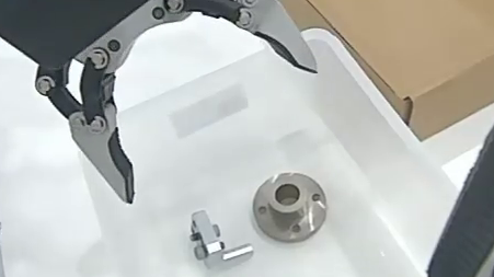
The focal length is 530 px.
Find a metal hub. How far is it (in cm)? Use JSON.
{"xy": [291, 207], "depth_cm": 37.6}
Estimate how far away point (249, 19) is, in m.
0.270
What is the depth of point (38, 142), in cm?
46.4
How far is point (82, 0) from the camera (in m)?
0.150
